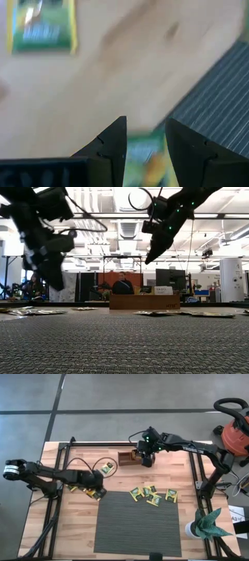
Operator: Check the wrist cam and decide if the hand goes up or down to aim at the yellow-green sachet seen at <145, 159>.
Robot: down
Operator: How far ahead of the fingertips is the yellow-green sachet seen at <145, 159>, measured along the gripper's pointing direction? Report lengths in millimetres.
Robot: approximately 36 mm
